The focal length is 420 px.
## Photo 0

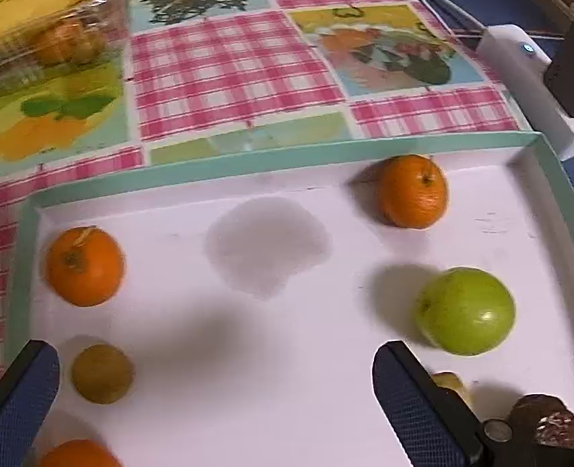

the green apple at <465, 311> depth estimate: 158 mm
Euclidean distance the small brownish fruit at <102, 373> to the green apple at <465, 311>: 148 mm
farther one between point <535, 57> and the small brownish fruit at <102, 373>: point <535, 57>
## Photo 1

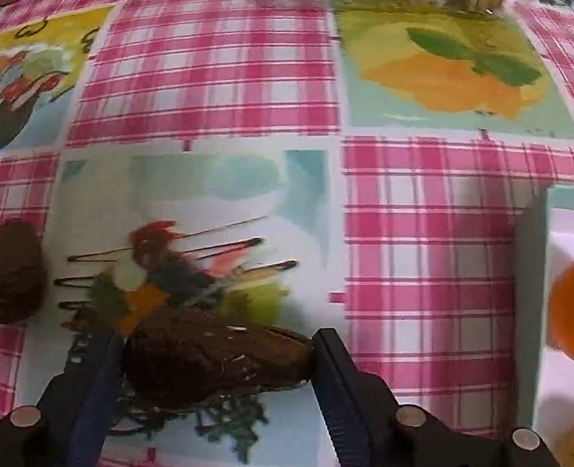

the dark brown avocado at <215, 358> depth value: 105 mm
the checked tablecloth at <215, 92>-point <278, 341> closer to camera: point <278, 341>
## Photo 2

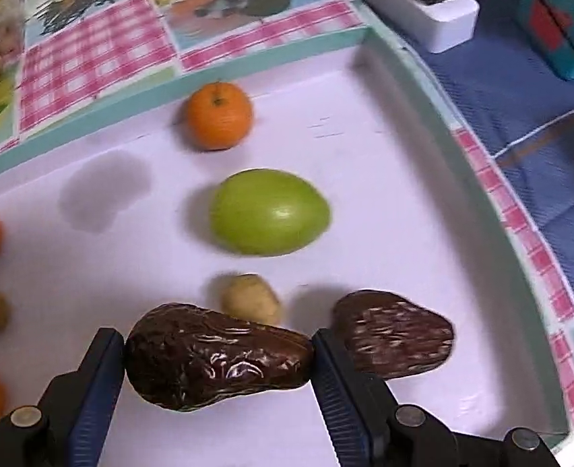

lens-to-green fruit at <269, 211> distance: 167 mm
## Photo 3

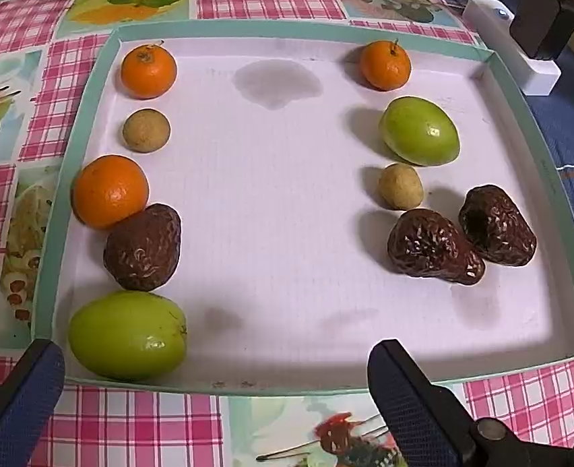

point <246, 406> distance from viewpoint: 175 mm
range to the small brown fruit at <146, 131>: 211 mm
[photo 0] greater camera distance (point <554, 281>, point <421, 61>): point <421, 61>
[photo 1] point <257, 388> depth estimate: 109 mm
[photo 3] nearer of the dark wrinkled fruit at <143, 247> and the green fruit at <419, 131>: the dark wrinkled fruit
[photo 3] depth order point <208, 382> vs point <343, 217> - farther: point <343, 217>
